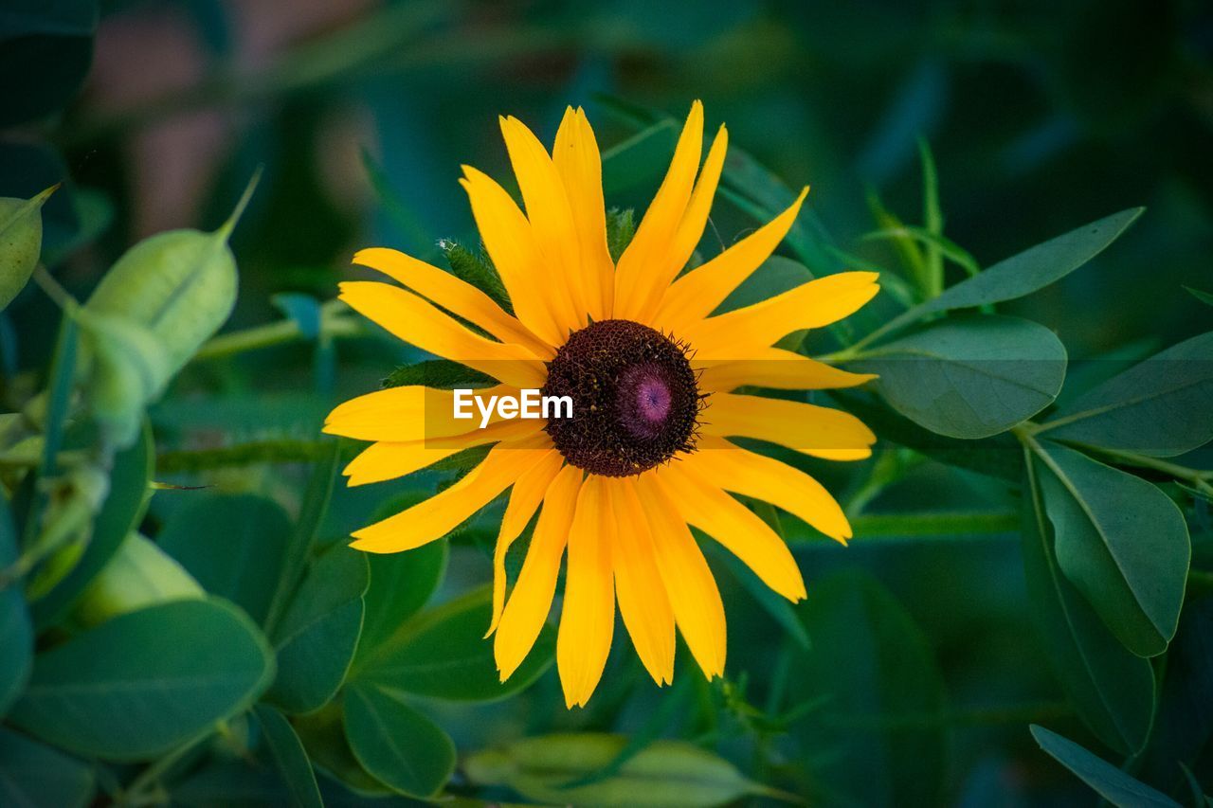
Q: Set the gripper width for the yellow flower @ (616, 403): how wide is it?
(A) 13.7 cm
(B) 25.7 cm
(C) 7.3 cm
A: (C)
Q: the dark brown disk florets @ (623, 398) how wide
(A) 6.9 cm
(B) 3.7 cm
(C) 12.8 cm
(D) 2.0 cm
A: (D)
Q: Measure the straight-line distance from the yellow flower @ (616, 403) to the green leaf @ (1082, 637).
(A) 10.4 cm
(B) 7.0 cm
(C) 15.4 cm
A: (B)
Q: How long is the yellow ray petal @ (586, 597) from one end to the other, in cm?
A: 2.8 cm
